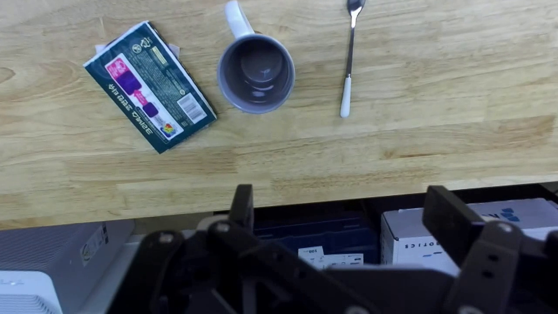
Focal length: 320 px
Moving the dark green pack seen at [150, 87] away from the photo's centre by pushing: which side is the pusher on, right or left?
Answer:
right
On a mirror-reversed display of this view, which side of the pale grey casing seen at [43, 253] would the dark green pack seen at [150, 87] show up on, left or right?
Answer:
left
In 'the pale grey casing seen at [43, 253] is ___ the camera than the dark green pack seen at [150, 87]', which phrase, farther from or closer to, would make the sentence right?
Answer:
farther from
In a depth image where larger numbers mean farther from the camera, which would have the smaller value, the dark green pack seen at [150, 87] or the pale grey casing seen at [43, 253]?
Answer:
the dark green pack
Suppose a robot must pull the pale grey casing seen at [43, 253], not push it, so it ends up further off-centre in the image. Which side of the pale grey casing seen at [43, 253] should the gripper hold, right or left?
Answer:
left
